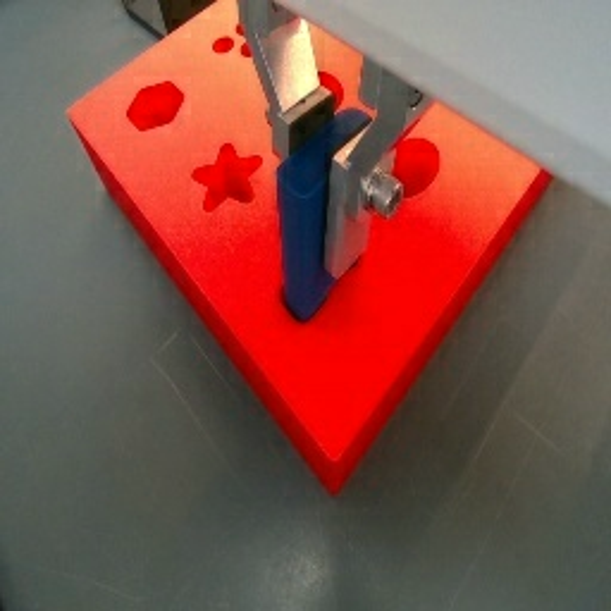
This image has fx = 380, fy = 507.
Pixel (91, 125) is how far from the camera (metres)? Approximately 0.220 metres.
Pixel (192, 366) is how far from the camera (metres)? Approximately 0.208 metres.
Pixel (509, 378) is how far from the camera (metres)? Approximately 0.193 metres.
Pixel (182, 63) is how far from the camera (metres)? Approximately 0.238 metres.
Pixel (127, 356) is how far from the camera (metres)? Approximately 0.213 metres.
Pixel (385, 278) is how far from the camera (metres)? Approximately 0.164 metres.
